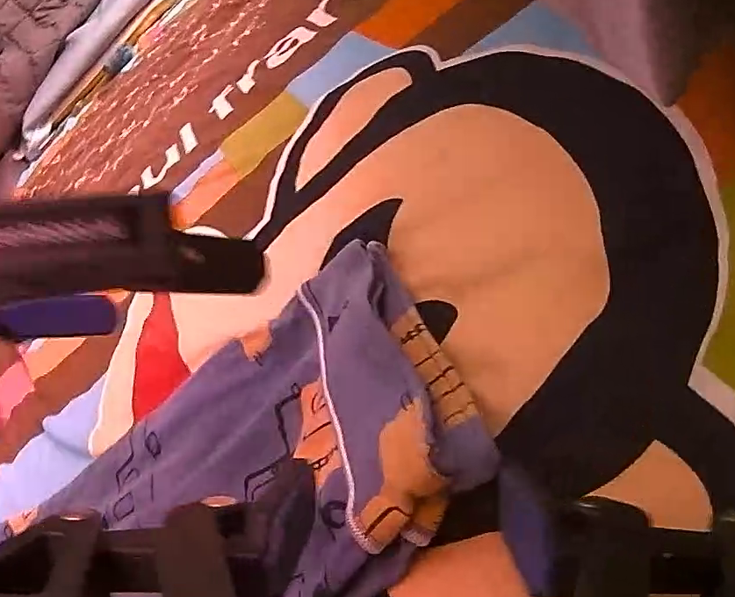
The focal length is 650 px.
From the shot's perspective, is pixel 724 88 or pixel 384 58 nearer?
pixel 724 88

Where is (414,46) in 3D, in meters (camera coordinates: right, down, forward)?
(0.025, -0.144, 0.358)

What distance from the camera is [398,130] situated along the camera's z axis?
0.316 meters

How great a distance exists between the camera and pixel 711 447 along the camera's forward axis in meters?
0.132

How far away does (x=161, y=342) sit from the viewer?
1.188 feet

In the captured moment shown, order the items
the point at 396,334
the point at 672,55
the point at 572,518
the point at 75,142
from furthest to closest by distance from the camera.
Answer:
the point at 75,142 > the point at 396,334 > the point at 672,55 > the point at 572,518

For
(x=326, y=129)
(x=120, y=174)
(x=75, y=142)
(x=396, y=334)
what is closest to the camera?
(x=396, y=334)

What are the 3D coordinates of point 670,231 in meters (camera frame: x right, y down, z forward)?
(0.086, -0.020, 0.173)

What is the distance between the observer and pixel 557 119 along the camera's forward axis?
239mm

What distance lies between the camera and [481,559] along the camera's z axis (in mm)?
152

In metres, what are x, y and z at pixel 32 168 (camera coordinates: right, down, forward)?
(-0.766, -0.299, 1.348)

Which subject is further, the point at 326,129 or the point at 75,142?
the point at 75,142

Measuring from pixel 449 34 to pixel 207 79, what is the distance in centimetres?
37.8

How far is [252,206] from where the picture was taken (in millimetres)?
379

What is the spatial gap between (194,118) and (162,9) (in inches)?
35.93

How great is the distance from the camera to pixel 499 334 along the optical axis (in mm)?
200

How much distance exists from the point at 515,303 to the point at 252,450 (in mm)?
101

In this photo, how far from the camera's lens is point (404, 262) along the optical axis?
0.838 ft

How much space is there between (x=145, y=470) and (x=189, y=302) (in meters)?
0.115

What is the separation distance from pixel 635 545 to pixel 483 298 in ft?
0.454

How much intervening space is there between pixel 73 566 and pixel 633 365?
0.138 m

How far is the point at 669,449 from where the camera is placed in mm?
140

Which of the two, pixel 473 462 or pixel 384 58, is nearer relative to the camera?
pixel 473 462
